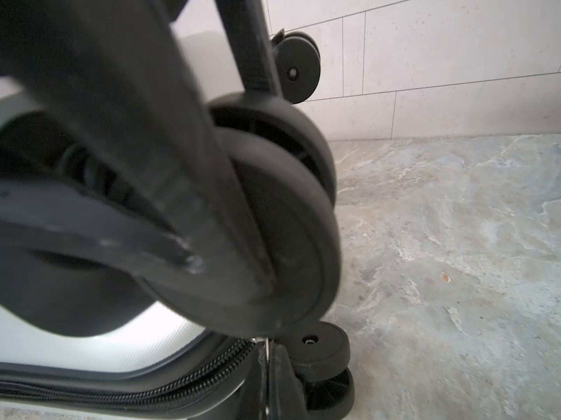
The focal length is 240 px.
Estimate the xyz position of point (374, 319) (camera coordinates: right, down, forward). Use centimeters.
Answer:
(9.0, 9.9, 22.7)

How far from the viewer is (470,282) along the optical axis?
23.8 centimetres

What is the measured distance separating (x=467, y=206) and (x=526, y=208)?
0.06 m

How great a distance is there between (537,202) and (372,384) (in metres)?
0.29

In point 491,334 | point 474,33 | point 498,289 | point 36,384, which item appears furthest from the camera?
point 474,33

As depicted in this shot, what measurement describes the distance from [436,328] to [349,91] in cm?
43.4

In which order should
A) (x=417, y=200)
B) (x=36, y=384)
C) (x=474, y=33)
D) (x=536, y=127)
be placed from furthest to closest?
(x=536, y=127), (x=474, y=33), (x=417, y=200), (x=36, y=384)

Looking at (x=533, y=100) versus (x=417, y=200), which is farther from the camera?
(x=533, y=100)

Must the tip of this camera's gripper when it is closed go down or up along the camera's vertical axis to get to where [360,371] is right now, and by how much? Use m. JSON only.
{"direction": "down", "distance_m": 0.073}

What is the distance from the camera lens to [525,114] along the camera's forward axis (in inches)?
16.47

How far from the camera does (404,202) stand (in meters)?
0.34

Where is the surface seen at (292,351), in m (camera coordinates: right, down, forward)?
(0.008, 0.091, 0.157)

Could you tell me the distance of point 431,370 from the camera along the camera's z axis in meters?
0.19

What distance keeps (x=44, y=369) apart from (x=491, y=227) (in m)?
0.40

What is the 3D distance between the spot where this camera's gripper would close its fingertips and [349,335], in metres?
0.15

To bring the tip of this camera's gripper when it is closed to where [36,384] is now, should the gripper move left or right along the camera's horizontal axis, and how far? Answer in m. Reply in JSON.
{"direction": "left", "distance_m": 0.109}

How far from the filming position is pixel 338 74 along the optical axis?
490 millimetres

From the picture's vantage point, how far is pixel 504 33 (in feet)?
1.24

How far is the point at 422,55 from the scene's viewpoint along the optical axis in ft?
1.40

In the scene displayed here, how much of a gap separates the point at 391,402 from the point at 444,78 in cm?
47.7

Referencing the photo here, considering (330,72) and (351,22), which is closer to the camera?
(351,22)

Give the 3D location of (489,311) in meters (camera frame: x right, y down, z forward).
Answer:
(0.186, 0.085, 0.215)

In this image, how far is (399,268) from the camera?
264 mm

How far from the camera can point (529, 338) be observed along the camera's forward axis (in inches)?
7.66

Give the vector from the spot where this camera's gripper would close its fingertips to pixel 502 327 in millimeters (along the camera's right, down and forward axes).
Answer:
(192, 38, 112)

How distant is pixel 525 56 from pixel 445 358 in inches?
17.56

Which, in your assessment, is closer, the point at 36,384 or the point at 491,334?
the point at 36,384
